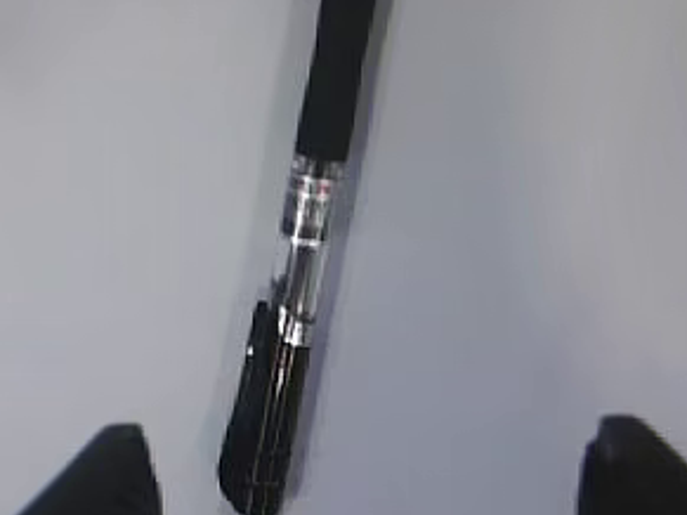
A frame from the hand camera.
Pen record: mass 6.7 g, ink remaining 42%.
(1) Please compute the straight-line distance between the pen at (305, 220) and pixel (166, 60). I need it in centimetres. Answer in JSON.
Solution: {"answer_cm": 4.7}
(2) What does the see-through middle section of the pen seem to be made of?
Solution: It seems to be made of clear plastic.
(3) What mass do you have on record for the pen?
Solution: The pen's recorded mass is 6.7 g.
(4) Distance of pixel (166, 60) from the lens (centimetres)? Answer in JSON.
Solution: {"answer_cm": 25.2}
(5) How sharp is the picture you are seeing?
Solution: Somewhat blurry and low in detail
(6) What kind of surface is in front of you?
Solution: A plain, pale grey surface
